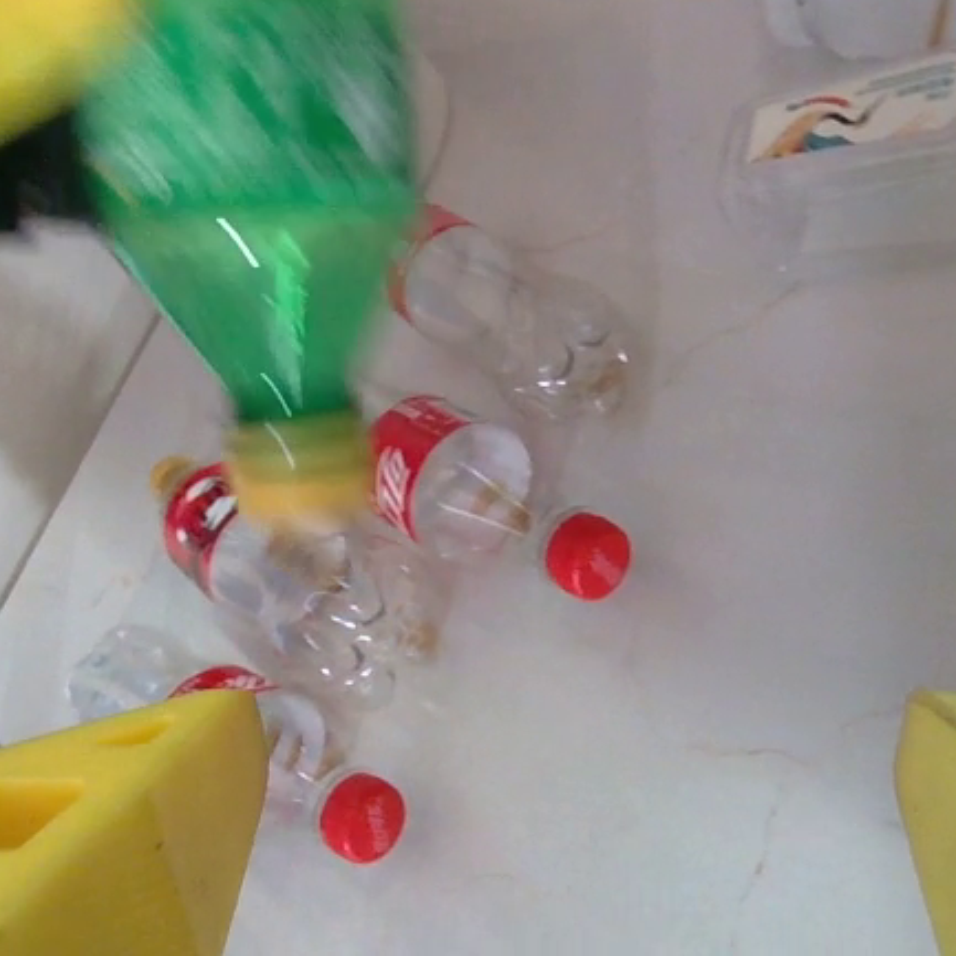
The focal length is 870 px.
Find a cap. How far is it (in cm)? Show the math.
Location: (586, 553)
Opposite edges: (549, 537), (626, 575)
Apparent size = √((626 − 549)² + (575 − 537)²) = 86 px
True size ≈ 3.2 cm
Distance from the camera = focal length × true size / apparent size = 870 × 3.2 / 86 = 32.4 cm
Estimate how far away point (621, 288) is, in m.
0.415
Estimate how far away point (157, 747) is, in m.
0.076
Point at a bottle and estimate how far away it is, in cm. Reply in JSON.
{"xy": [248, 137], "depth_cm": 14.8}
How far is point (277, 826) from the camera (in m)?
0.402
